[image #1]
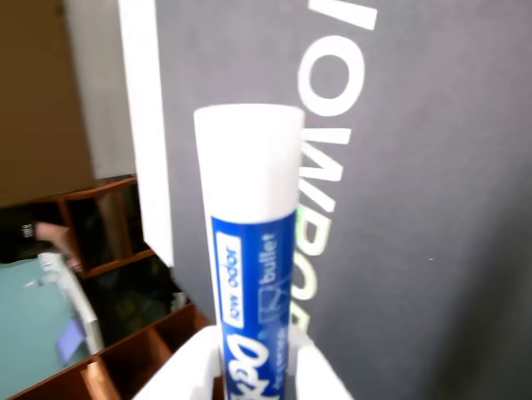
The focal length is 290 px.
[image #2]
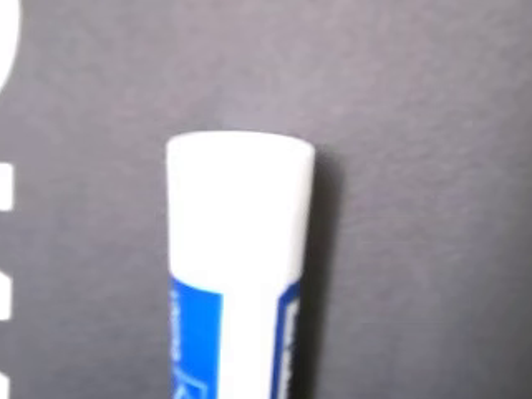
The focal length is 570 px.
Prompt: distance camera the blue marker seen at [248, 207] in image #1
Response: 7 cm

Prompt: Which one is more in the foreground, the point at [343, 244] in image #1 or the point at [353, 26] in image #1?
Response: The point at [353, 26] in image #1

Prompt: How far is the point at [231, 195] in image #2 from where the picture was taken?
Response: 7 cm

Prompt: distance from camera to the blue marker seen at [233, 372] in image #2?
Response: 7 cm

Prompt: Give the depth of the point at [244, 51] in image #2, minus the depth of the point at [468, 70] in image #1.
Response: -3 cm

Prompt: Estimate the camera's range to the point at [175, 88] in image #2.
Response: 8 cm

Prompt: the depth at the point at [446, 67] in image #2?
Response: 8 cm

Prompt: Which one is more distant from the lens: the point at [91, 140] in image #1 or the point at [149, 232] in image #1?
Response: The point at [91, 140] in image #1

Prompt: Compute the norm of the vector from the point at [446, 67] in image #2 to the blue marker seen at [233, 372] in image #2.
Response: 5 cm

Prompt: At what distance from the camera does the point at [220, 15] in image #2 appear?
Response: 8 cm

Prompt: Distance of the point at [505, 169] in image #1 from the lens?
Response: 11 cm

